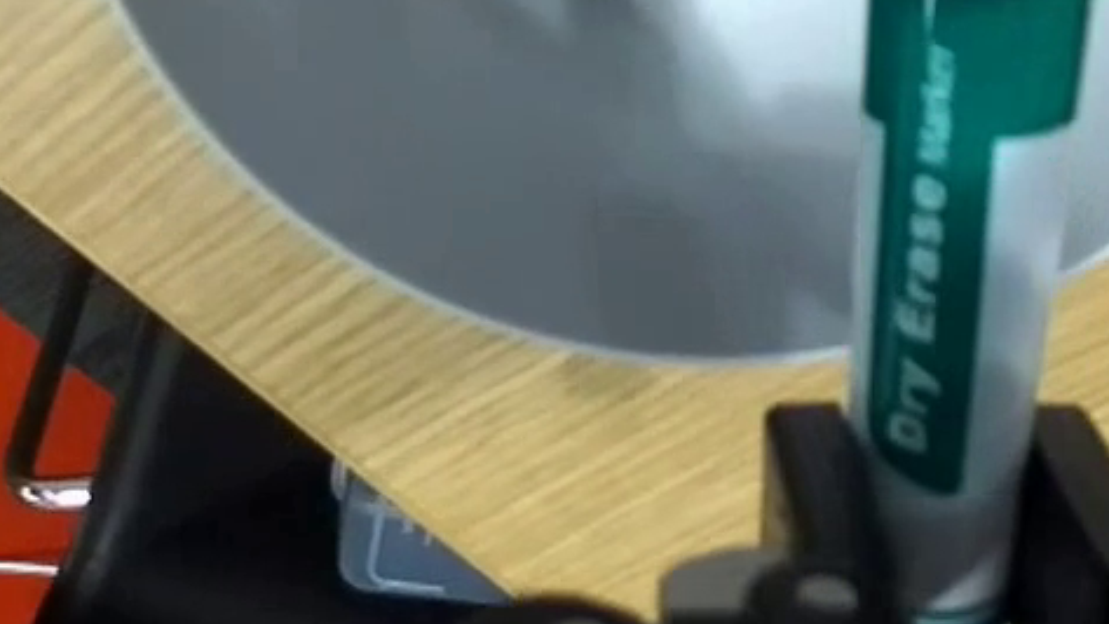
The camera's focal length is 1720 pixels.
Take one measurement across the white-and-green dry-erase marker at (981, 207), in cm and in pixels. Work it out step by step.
True span ~ 1.7 cm
Endpoints: (861, 191), (1068, 219)
Span in pixels = sqrt((1068 - 861)**2 + (219 - 191)**2) = 209 px
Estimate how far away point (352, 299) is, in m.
0.34
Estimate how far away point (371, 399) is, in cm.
35.9
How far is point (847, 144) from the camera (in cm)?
28.4
